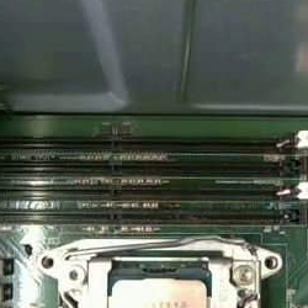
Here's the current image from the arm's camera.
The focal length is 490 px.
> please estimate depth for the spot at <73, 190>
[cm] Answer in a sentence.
The spot at <73, 190> sits about 20.7 cm away.
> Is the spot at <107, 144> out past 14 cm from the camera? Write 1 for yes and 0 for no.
1
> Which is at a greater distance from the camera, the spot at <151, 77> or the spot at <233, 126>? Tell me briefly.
Looks like the spot at <233, 126>.
